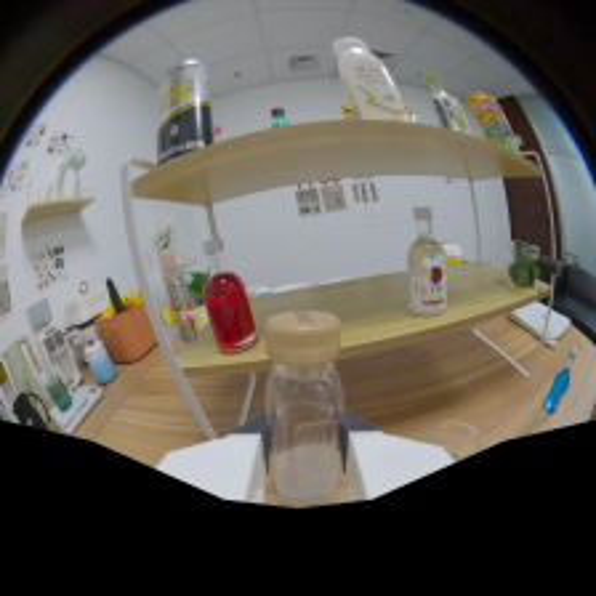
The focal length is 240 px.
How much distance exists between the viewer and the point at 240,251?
196.3 cm

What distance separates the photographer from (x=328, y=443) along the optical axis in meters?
0.096

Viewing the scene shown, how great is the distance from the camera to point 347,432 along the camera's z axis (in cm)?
9.6

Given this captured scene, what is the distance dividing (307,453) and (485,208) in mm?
2906

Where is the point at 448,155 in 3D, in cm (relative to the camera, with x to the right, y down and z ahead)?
(16.3, -15.7, 17.3)

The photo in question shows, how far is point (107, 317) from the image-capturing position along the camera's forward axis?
507mm

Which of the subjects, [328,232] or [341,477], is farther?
[328,232]

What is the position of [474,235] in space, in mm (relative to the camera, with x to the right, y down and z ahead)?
(1898, -691, 1880)

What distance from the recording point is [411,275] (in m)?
0.192

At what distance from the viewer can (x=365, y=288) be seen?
30.7 centimetres

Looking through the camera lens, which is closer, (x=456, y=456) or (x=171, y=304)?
(x=456, y=456)

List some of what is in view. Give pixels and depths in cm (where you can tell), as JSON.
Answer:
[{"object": "orange pot", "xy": [129, 333], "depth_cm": 51.9}, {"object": "red label", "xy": [435, 275], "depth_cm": 17.4}, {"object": "dark canister", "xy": [187, 113]}, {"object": "tan cap", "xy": [304, 336], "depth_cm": 8.7}, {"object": "wooden shelf", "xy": [387, 299], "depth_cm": 25.5}]

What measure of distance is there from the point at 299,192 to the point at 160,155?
6.075 feet

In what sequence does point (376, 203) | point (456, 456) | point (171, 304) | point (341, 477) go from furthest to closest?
point (376, 203), point (171, 304), point (341, 477), point (456, 456)

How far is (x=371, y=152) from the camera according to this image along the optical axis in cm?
18.4

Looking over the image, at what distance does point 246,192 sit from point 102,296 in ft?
2.198

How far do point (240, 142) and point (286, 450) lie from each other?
0.188m

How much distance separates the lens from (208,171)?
0.537 ft
